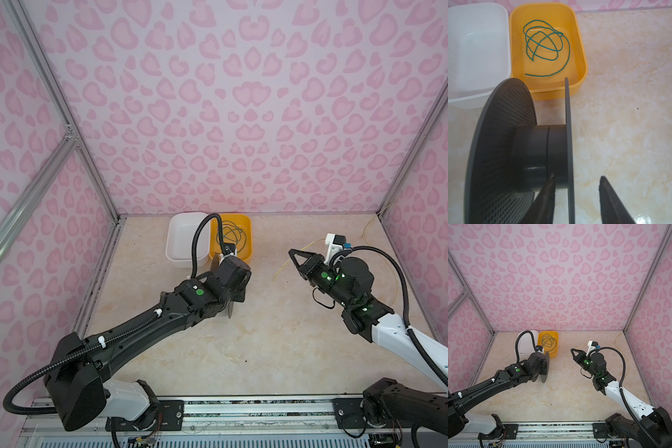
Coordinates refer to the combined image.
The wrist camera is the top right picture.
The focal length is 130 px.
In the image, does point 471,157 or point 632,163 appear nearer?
point 471,157

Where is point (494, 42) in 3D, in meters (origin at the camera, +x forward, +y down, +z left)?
(0.379, -0.183, 0.178)

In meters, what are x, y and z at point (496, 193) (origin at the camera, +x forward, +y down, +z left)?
(0.103, 0.058, 0.047)

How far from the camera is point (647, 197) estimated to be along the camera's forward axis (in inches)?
9.32

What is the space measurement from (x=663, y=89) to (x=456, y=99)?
0.477 m

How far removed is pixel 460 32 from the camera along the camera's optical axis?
37.1 centimetres

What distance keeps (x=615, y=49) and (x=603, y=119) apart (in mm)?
217

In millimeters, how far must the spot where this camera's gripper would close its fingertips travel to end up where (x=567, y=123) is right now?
43

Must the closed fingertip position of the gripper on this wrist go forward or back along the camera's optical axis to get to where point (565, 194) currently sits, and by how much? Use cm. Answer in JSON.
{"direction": "forward", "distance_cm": 15.6}

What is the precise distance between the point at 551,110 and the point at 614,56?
0.797 ft

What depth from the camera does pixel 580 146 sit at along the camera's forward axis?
0.911 feet

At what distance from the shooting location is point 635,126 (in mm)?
285

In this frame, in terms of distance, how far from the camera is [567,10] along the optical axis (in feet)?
1.095

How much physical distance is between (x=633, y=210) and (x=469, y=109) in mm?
410

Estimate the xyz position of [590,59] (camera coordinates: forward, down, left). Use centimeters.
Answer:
(35.5, -14.3, -9.0)

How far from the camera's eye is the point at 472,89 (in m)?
0.338

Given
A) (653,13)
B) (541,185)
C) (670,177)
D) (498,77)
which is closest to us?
(541,185)

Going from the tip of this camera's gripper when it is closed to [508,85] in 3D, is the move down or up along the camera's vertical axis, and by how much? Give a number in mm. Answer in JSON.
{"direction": "up", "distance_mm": 77}

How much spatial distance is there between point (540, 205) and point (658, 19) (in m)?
0.603

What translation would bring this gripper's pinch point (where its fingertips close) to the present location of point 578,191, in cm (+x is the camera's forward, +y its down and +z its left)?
(15.6, 9.8, -2.7)

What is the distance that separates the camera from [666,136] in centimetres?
27.3

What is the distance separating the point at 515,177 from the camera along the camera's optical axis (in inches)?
4.80

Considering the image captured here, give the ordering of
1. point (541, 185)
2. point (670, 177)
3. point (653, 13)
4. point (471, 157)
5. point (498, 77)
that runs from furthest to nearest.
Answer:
1. point (653, 13)
2. point (498, 77)
3. point (670, 177)
4. point (541, 185)
5. point (471, 157)

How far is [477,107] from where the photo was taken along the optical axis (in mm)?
312

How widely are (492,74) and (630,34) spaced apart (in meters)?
0.428

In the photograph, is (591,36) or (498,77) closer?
(498,77)

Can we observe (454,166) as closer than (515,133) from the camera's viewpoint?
No
